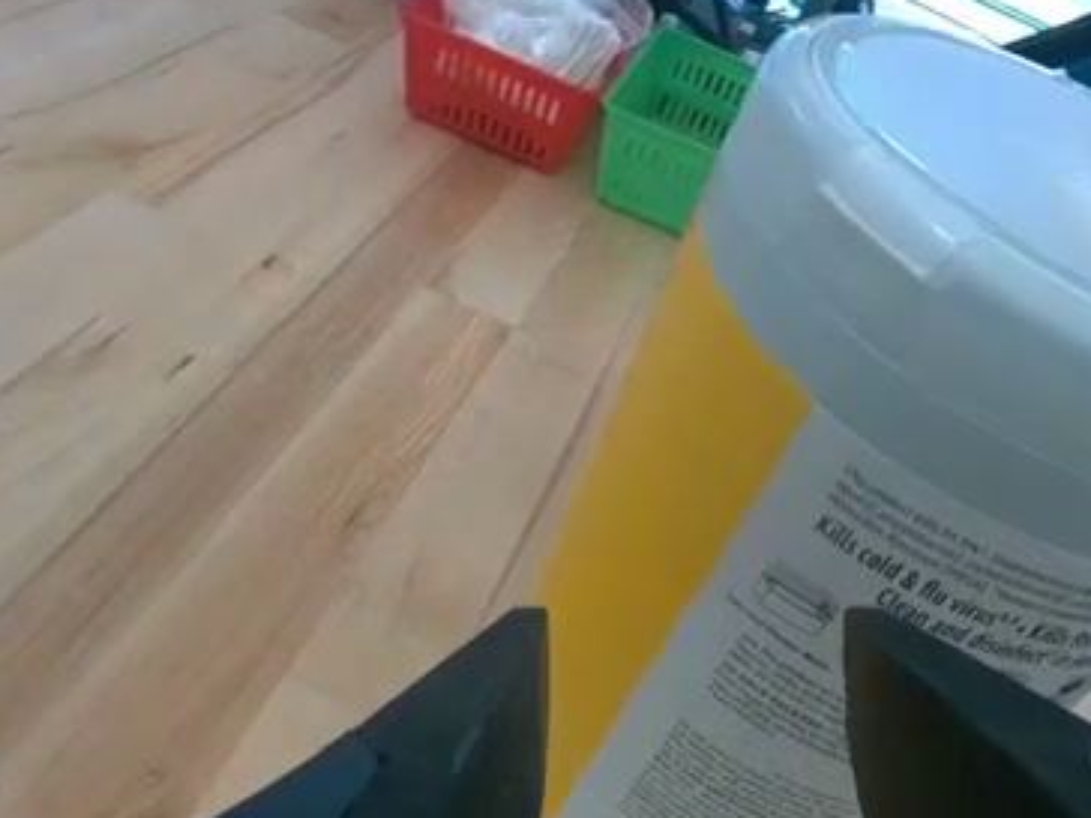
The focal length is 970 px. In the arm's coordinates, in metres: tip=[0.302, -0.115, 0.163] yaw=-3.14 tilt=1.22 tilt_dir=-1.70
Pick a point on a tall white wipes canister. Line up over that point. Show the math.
Tall white wipes canister: pixel (975, 447)
Spot straight below the gripper: below the image
Error right in the image ~ 0.029 m
Error up in the image ~ 0.026 m
Image right, in the arm's axes = (cos(yaw), sin(yaw)) = (cos(-3.14), sin(-3.14)) = (-1.000, -0.002)
Image up, in the arm's axes = (-sin(yaw), cos(yaw)) = (0.002, -1.000)
Move = error right * image right + error up * image up = 0.029 * (-1.000, -0.002) + 0.026 * (0.002, -1.000) = (-0.029, -0.026) m
New position = tip + move = (0.302, -0.115) + (-0.029, -0.026) = (0.273, -0.141) m
Distance to move = sqrt((-0.029)**2 + (-0.026)**2) = 0.039 m
Lined up to begin with (within 0.02 m)? 0.039 >= 0.02, so no
